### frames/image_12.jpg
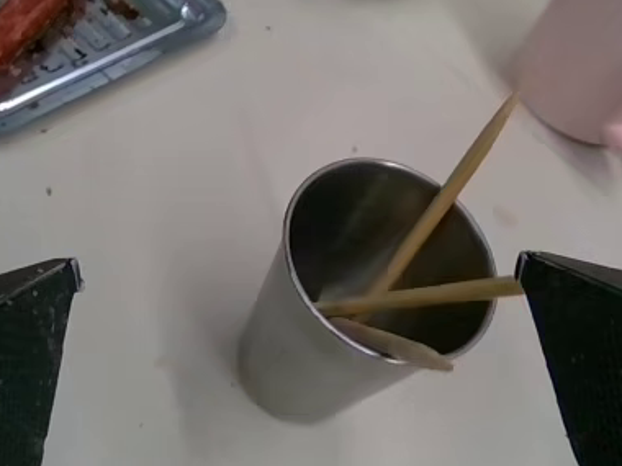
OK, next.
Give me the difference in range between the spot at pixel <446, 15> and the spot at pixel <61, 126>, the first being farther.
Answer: The camera's distance to the spot at pixel <446, 15> is greater than its distance to the spot at pixel <61, 126> by 13.5 cm.
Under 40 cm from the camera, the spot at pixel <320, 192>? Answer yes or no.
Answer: Yes.
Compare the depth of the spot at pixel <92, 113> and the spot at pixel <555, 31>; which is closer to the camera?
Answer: Comparing the spot at pixel <92, 113> with the spot at pixel <555, 31>, the nearer to the camera is the spot at pixel <92, 113>.
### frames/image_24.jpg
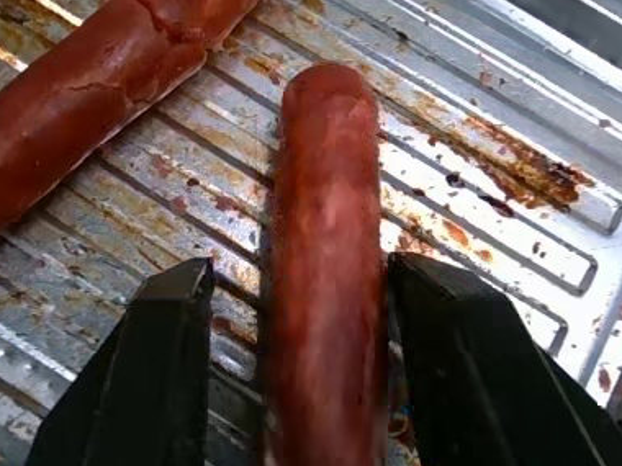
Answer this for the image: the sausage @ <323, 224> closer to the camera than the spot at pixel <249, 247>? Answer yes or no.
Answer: Yes.
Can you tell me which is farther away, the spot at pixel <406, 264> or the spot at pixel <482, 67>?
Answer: Of the two, the spot at pixel <406, 264> and the spot at pixel <482, 67>, the farther is the spot at pixel <482, 67>.
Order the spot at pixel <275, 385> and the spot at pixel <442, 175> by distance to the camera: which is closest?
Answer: In the comparison between the spot at pixel <275, 385> and the spot at pixel <442, 175>, the closer to the camera is the spot at pixel <275, 385>.
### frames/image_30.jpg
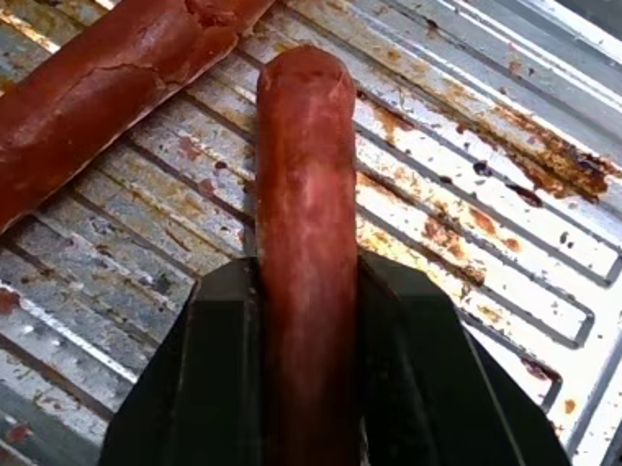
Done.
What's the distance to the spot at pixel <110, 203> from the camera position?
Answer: The estimated depth of the spot at pixel <110, 203> from the camera is 11.1 cm.
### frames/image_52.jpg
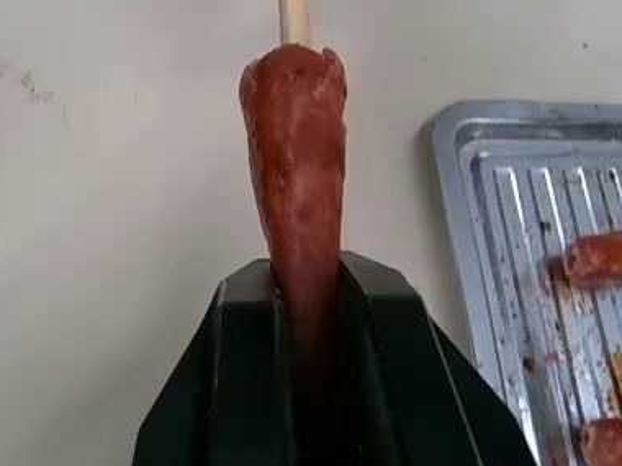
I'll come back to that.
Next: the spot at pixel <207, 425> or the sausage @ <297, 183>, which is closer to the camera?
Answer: Between the spot at pixel <207, 425> and the sausage @ <297, 183>, the one closer to the camera is the spot at pixel <207, 425>.
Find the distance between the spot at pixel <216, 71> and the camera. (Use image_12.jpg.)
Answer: The spot at pixel <216, 71> lies at roughly 32.5 cm from the camera.
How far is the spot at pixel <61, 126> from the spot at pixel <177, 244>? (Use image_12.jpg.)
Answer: The spot at pixel <61, 126> and the spot at pixel <177, 244> are 7.6 cm apart.
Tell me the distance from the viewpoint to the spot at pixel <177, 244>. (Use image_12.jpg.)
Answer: In camera coordinates, the spot at pixel <177, 244> has a depth of 26.3 cm.
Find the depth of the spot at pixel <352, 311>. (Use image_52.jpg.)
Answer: The estimated depth of the spot at pixel <352, 311> from the camera is 7.9 cm.
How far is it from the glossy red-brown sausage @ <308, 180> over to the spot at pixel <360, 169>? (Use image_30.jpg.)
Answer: The distance from the glossy red-brown sausage @ <308, 180> to the spot at pixel <360, 169> is 3.4 cm.
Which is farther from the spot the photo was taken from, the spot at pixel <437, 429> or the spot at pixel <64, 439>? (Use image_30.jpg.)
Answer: Of the spot at pixel <437, 429> and the spot at pixel <64, 439>, the one farther from the camera is the spot at pixel <64, 439>.
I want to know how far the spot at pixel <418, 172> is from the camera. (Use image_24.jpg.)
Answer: The camera is separated from the spot at pixel <418, 172> by 12.8 cm.
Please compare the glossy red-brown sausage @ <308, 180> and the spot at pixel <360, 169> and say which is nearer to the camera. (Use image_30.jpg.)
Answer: Looking at the glossy red-brown sausage @ <308, 180> and the spot at pixel <360, 169>, what sits nearer the lens is the glossy red-brown sausage @ <308, 180>.
